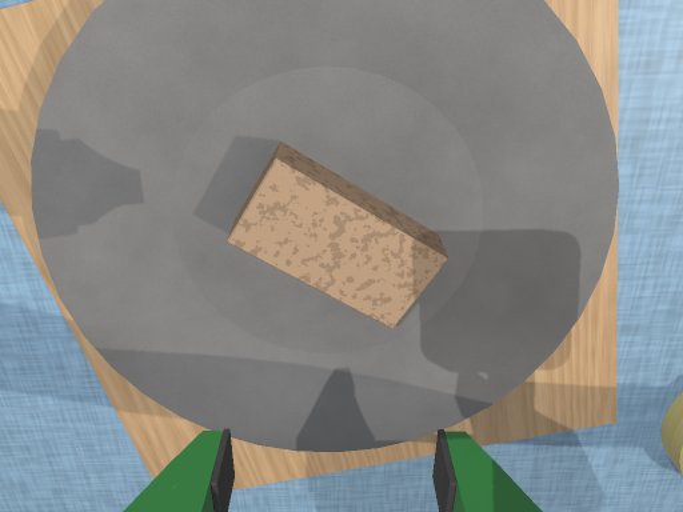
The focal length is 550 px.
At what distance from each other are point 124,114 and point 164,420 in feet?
0.573

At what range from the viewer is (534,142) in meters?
0.229

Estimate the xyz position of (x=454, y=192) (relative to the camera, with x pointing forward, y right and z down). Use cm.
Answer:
(24.7, 5.0, -2.8)

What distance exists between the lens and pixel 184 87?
0.220 meters

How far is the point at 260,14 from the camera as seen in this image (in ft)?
0.673

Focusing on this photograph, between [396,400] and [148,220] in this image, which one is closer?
[148,220]

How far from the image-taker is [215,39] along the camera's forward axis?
20.9cm

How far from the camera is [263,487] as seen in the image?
0.340 meters

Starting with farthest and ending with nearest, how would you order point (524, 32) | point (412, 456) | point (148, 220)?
point (412, 456), point (148, 220), point (524, 32)

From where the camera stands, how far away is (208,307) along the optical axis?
27.1cm

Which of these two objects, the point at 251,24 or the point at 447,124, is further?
the point at 447,124

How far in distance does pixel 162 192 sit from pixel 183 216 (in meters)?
0.014

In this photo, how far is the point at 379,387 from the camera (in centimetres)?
28.8

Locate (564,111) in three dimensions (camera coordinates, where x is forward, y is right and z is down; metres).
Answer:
(0.218, 0.088, -0.057)

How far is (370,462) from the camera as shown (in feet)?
1.077

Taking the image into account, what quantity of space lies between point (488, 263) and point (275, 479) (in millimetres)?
185

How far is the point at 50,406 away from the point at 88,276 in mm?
107

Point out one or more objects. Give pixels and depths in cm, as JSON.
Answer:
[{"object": "box", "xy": [336, 238], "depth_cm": 22.8}, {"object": "plate", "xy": [379, 116], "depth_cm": 23.1}]
